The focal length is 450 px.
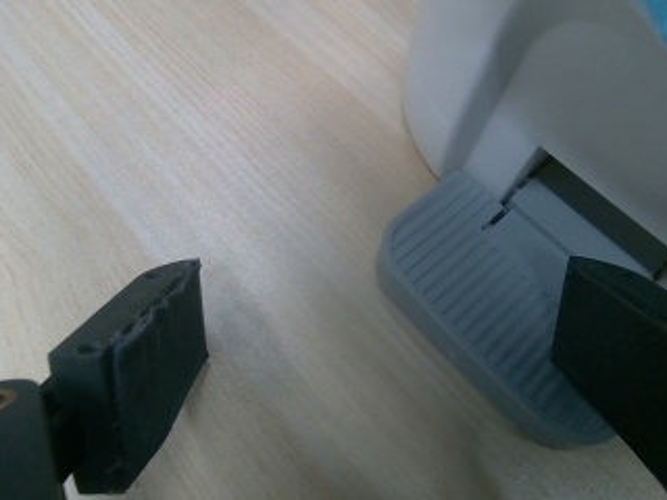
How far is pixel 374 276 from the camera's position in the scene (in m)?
0.126

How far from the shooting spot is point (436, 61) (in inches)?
4.45

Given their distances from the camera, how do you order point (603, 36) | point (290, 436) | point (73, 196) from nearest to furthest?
1. point (603, 36)
2. point (290, 436)
3. point (73, 196)

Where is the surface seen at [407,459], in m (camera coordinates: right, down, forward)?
(0.017, 0.049, 0.105)

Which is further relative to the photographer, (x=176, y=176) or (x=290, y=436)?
(x=176, y=176)

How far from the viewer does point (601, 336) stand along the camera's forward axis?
3.04 inches

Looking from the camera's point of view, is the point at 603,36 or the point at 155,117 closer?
the point at 603,36

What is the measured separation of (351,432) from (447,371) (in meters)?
0.029

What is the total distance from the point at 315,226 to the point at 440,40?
0.058 metres

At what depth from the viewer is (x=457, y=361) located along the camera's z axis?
113 mm

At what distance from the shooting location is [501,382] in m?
0.104

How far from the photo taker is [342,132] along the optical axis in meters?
0.147

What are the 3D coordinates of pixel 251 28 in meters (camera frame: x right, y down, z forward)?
(-0.030, -0.081, 0.165)

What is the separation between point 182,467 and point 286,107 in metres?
0.109

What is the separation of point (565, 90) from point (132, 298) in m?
0.091

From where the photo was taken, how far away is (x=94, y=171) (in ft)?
0.428

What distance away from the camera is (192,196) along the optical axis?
13.0cm

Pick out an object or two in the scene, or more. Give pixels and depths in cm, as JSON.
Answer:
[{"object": "bin pedal", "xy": [478, 303], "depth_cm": 11.2}]
